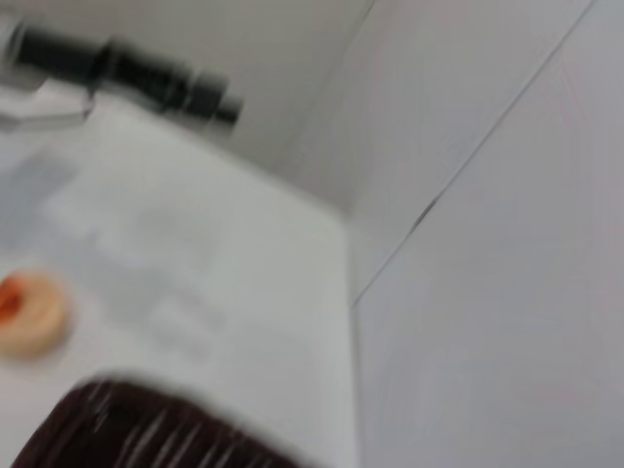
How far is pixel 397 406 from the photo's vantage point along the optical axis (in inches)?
19.16

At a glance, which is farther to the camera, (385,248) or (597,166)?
(385,248)

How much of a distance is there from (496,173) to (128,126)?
0.410 meters

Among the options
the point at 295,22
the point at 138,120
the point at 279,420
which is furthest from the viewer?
the point at 295,22

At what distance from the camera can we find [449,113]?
0.609 metres

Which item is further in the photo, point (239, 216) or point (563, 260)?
point (239, 216)

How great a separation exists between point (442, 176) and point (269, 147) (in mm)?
573

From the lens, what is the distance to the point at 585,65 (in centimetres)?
44.1

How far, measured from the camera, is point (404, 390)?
48.7 cm

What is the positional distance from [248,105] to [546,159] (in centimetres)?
69.6

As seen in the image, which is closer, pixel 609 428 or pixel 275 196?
pixel 609 428

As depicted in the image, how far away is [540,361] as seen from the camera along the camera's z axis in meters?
0.362

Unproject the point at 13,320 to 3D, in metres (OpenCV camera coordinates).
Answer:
(-0.204, 0.057, 0.399)

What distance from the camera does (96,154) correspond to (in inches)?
23.75

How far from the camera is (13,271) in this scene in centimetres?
44.7

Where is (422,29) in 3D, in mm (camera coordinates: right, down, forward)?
(133, -264, 762)

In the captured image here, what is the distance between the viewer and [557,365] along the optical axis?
0.349 m

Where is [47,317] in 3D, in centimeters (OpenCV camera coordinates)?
(-18.9, 5.7, 41.4)

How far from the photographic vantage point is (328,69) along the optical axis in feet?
3.288

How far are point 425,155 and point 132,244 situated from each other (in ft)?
1.015

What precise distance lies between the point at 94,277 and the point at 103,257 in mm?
26

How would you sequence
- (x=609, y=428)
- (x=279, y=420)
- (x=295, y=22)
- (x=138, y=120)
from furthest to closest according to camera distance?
1. (x=295, y=22)
2. (x=138, y=120)
3. (x=279, y=420)
4. (x=609, y=428)

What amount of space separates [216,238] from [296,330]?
126 millimetres
